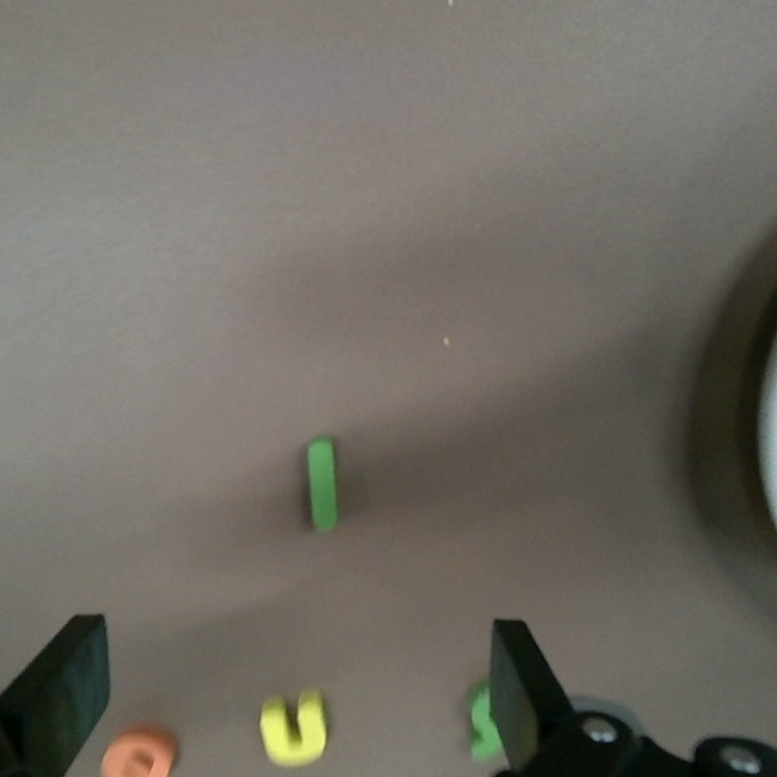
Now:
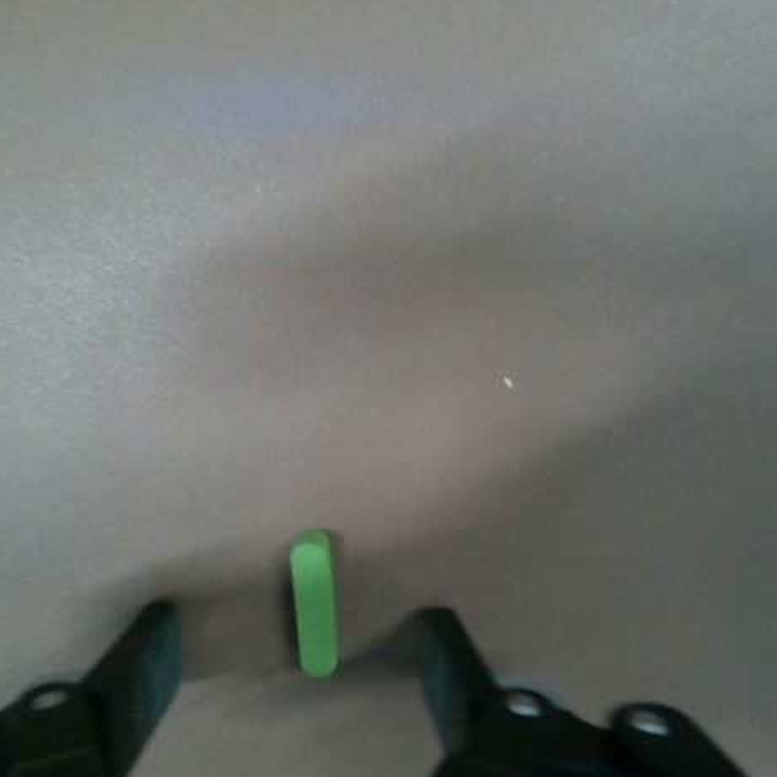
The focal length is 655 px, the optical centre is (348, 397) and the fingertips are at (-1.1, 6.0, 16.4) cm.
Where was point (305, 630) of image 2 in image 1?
[316, 501]
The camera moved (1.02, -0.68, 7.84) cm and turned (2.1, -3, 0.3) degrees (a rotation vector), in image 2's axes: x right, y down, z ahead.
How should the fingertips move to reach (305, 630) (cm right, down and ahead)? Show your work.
Match in image 1: (316, 501)
Lens distortion: small
With the camera's turn undone = (316, 501) rotated by (-2.1, 3, -0.3) degrees = (351, 526)
Disparity in y = 526 − 630 = -104 px
Pixels from centre = 526 − 397 = 129 px
Depth = (focal length × move down − pixels from centre × move ahead) / disparity = (655 × (-0.68) − 129 × 7.84) / (-104) = (-445.4 − 1011.36) / (-104) = -1456.76 / (-104) = 14.0 cm
Right of the camera = (x − centre x) × depth / focal length = (305 − 348) × 14.0 / 655 = -0.9 cm
Down from the camera = (y − centre y) × depth / focal length = (630 − 397) × 14.0 / 655 = 5.0 cm
From the fingertips = (right, down, depth) − fingertips = (-0.9, 5.0, 14.0) − (-1.1, 6.0, 16.4) = (0.2, -1.0, -2.4) cm
Between the fingers? maybe
